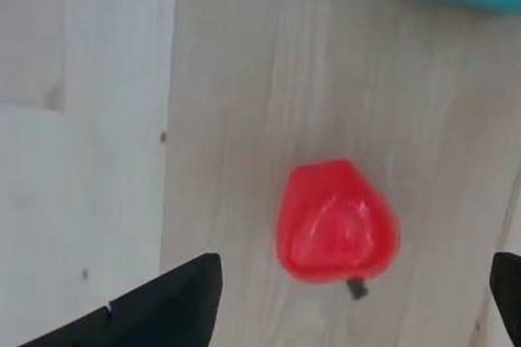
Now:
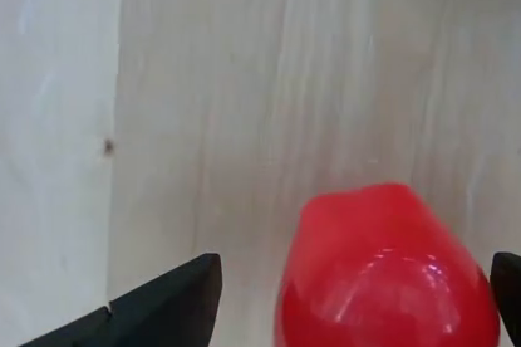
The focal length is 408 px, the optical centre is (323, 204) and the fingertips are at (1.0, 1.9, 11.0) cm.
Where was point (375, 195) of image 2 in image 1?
[331, 165]
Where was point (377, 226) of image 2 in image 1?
[331, 183]
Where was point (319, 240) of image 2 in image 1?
[300, 190]
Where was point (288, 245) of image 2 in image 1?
[281, 196]
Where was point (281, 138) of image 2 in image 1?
[274, 129]
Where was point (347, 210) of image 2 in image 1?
[315, 174]
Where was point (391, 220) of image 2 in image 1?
[339, 180]
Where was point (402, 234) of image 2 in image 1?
[344, 187]
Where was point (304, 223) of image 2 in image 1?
[289, 183]
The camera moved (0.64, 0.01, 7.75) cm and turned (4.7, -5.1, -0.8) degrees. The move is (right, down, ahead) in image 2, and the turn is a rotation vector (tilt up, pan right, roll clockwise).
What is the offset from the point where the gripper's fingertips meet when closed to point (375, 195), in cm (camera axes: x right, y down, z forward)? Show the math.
Same point in image 1: (331, 165)
Lens distortion: small
Corrected for the turn = (331, 165) rotated by (-4.7, 5.1, 0.8) degrees = (368, 199)
Disparity in x = 368 − 375 = -7 px, too small to triangulate
Depth ≈ 11.7 cm
Right of the camera = (x − centre x) × depth ÷ focal length = (375 − 323) × 11.7 ÷ 408 = 1.5 cm
Down from the camera = (y − centre y) × depth ÷ focal length = (195 − 204) × 11.7 ÷ 408 = -0.3 cm
From the fingertips = (right, down, depth) − fingertips = (1.5, -0.3, 11.7) − (1.0, 1.9, 11.0) = (0.5, -2.2, 0.7) cm
Would the fingertips close on that exact spot? maybe
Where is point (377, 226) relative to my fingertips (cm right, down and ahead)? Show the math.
Same point in image 1: (331, 183)
Lens distortion: small
Corrected for the turn = (331, 183) rotated by (-4.7, 5.1, 0.8) degrees = (368, 217)
Disparity in x = 368 − 377 = -9 px, too small to triangulate
Depth ≈ 9.6 cm
Right of the camera = (x − centre x) × depth ÷ focal length = (377 − 323) × 9.6 ÷ 408 = 1.3 cm
Down from the camera = (y − centre y) × depth ÷ focal length = (226 − 204) × 9.6 ÷ 408 = 0.5 cm
From the fingertips = (right, down, depth) − fingertips = (1.3, 0.5, 9.6) − (1.0, 1.9, 11.0) = (0.3, -1.4, -1.4) cm
Would the fingertips close on that exact spot? maybe
